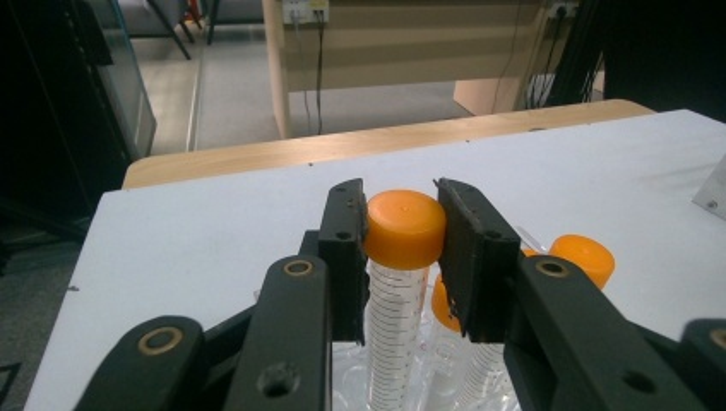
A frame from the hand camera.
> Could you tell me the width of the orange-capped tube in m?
Just about 0.020m.
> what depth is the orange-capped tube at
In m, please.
It's about 0.095m away.
